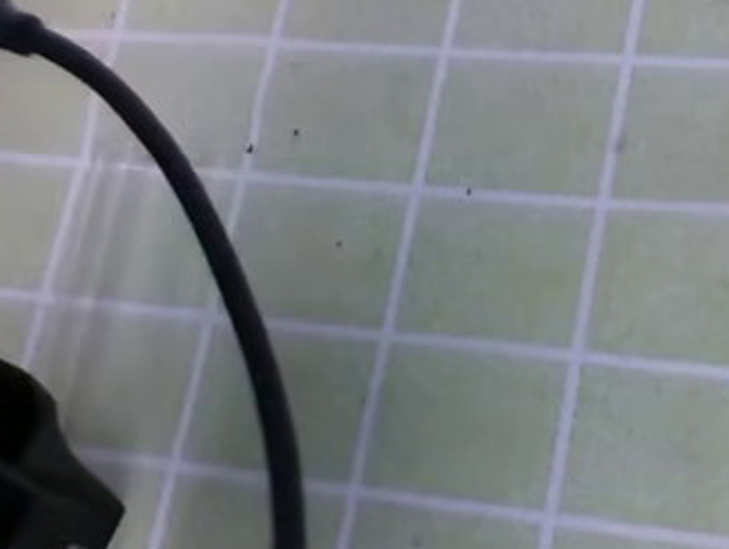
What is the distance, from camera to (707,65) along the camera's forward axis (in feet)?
1.11

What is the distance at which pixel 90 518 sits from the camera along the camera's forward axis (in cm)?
30.5

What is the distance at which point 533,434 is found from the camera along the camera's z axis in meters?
0.32

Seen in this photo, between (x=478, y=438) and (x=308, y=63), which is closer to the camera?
(x=478, y=438)

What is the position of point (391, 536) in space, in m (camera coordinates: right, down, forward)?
(0.006, 0.062, 0.314)

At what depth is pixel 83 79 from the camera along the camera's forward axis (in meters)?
0.38

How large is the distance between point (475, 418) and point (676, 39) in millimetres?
109

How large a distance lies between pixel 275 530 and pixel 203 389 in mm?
42

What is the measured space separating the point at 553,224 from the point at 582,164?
0.02 meters

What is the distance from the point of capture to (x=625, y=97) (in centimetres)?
34.3

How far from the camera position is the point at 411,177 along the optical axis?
0.35 metres

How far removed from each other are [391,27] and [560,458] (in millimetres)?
128

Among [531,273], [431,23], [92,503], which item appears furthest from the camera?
[431,23]

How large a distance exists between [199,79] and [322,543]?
136mm

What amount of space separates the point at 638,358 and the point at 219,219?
0.383 ft

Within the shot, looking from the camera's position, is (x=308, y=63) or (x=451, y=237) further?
(x=308, y=63)

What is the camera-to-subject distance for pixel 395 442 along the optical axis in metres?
0.32

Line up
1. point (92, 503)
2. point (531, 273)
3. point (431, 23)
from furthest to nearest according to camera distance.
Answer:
point (431, 23), point (531, 273), point (92, 503)

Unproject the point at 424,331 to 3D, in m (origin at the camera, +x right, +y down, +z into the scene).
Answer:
(0.015, 0.014, 0.332)

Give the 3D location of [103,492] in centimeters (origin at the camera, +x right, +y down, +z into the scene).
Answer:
(-6.3, 5.2, 32.5)

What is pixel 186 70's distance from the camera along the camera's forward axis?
38.1 centimetres

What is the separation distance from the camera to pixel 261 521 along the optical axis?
1.065 feet

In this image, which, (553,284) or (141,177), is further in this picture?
(141,177)
